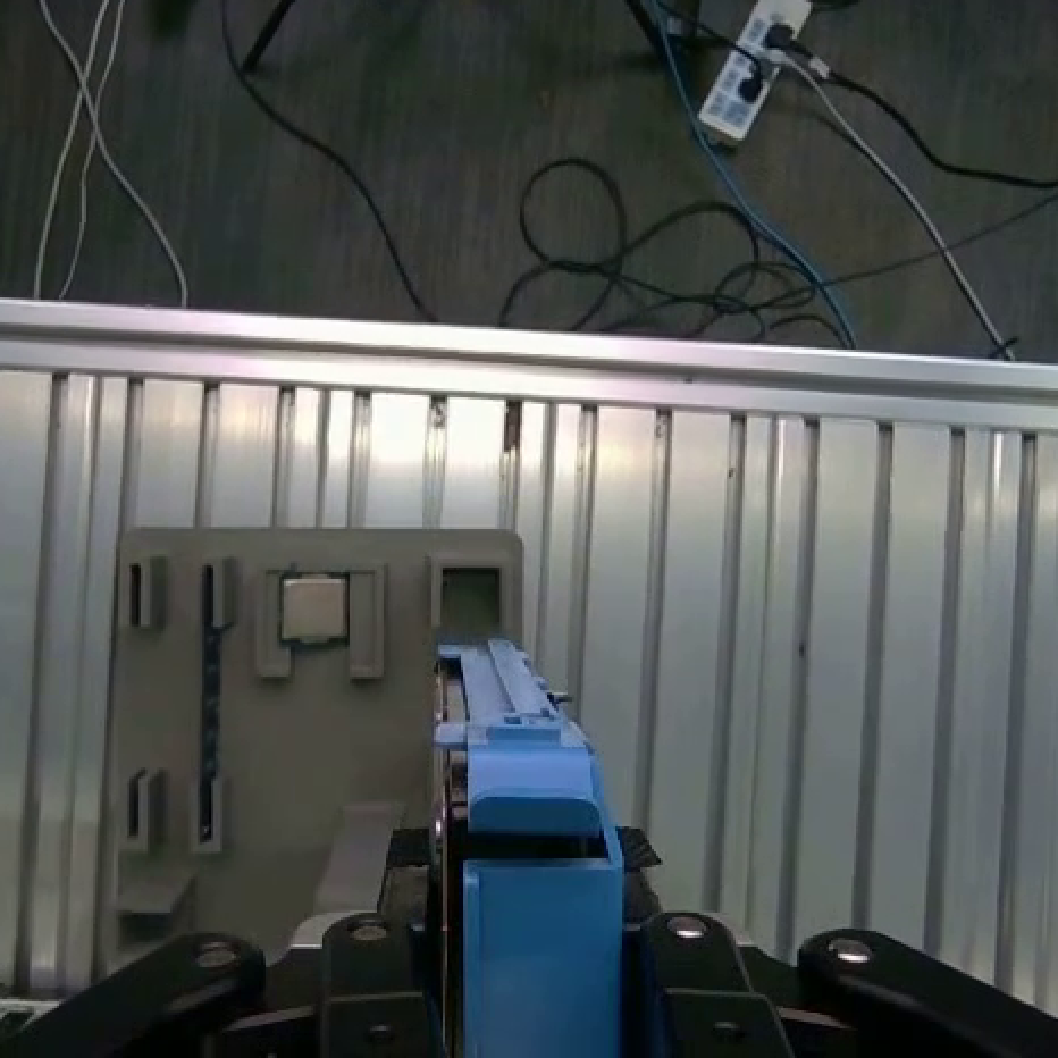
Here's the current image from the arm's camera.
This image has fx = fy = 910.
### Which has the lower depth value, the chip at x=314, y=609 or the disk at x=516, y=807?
disk

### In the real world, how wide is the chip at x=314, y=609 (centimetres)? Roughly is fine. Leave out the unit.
3

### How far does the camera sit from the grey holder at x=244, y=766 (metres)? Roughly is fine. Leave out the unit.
0.46

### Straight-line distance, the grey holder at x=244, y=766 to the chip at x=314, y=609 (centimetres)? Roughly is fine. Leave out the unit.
9

